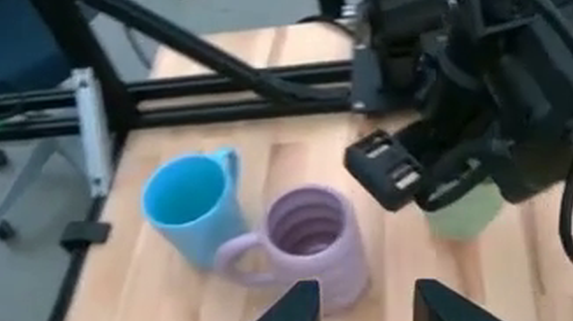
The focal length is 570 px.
(1) Looking down from my wrist, is the teal mug seen at (457, 223) off to my left? Reply YES or NO.
Solution: NO
(2) Give the distance from the end effector fingertips to the lilac mug seen at (329, 263). (Unit: meters)
Solution: approximately 0.369 m
(3) Approach-axis distance from fingertips to the teal mug seen at (457, 223), please. (Unit: meters)
Solution: approximately 0.395 m
